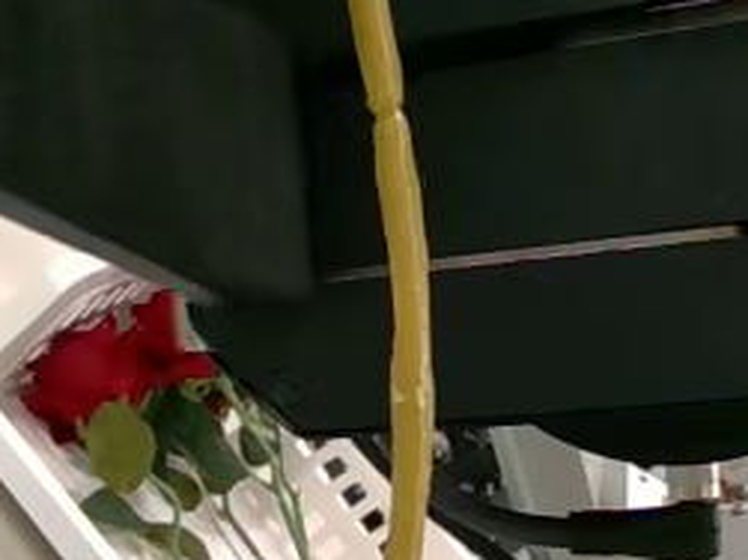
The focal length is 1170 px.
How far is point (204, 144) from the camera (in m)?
0.123
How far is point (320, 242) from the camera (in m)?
0.141
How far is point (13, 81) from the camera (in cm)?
9.9
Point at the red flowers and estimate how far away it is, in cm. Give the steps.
Pixel: (108, 373)
Edge pixels: (25, 407), (178, 334)
Size in the image = √((178 − 25)² + (407 − 334)²) = 170 px
Real size ≈ 10.3 cm
Distance from the camera = focal length × real size ÷ size in the image = 1170 × 10.3 ÷ 170 = 70.9 cm
